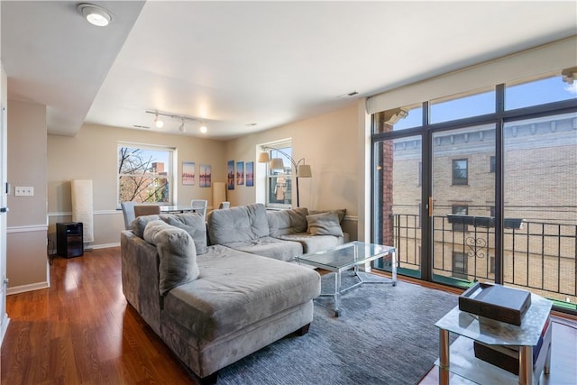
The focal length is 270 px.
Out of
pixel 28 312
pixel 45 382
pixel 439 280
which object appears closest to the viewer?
pixel 45 382

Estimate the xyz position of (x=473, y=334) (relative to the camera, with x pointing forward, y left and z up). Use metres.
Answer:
(1.42, -0.97, -0.74)

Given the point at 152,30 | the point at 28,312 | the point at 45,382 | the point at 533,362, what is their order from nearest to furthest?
the point at 533,362, the point at 45,382, the point at 152,30, the point at 28,312

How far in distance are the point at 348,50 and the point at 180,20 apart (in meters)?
1.45

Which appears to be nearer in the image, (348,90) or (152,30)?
(152,30)

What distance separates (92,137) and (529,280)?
7.18m

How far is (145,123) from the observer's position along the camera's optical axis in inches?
205

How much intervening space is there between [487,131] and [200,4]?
3110 millimetres

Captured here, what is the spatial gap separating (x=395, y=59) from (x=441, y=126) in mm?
1155

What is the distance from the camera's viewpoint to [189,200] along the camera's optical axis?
21.7 ft

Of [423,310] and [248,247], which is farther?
[248,247]

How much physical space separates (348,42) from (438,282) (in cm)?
296

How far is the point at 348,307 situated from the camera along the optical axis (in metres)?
2.68

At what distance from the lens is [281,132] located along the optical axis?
218 inches

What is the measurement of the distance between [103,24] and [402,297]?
349 cm

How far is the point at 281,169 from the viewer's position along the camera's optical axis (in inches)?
231

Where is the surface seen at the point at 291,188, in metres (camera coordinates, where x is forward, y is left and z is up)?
(5.51, -0.06, 0.07)

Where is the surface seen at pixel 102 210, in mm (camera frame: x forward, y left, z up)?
(5469, 3749, -363)

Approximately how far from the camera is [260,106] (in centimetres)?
426

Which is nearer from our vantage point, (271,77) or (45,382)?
(45,382)

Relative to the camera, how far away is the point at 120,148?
5785 millimetres

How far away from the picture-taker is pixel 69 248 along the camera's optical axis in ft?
15.2

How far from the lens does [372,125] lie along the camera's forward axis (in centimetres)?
402
